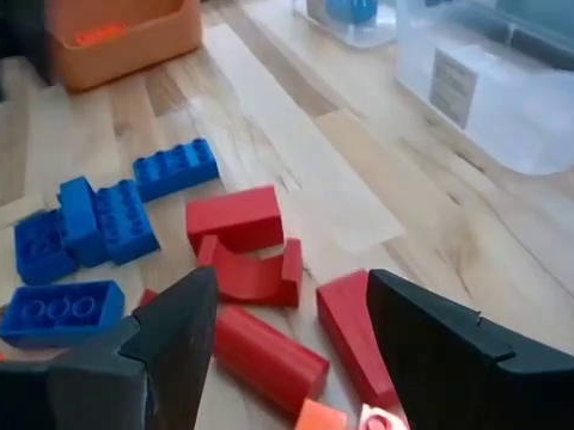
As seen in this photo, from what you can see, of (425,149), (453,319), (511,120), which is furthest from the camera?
(425,149)

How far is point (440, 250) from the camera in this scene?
25.1 centimetres

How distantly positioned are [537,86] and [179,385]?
0.265 metres

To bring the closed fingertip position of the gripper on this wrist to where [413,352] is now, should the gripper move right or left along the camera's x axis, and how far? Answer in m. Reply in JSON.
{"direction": "right", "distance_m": 0.023}

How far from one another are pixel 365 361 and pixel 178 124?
287 mm

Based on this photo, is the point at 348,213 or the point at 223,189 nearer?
the point at 348,213

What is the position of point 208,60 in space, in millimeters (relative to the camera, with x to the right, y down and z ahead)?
(-94, -185, 465)

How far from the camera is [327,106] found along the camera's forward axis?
372mm

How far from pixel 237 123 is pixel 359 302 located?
229 mm

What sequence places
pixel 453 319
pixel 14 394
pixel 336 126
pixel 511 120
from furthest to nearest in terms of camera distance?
pixel 336 126, pixel 511 120, pixel 453 319, pixel 14 394

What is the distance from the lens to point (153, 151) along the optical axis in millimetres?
353

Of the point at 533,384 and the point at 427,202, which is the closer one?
the point at 533,384

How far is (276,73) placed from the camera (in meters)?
0.425

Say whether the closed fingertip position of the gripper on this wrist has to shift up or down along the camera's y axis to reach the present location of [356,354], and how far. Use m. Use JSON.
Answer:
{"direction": "down", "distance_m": 0.045}

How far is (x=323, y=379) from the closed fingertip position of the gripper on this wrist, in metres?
0.101

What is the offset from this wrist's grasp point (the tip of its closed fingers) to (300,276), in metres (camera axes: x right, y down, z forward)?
(0.004, 0.015, 0.114)

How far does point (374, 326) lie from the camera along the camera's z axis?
10.3 centimetres

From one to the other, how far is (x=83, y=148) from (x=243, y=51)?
0.726ft

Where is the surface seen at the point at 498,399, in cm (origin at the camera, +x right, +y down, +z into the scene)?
(3.2, 2.8, 6.0)

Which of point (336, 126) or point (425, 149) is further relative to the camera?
point (336, 126)

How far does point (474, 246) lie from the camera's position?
251 mm

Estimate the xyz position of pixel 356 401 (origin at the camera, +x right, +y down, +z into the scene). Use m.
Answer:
(0.034, 0.092, 0.193)

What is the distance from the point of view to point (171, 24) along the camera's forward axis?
43.9cm

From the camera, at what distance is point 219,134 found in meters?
0.359

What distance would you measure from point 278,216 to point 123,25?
0.436 meters

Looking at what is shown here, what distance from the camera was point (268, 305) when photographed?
0.766 ft

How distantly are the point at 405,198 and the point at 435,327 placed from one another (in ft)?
0.714
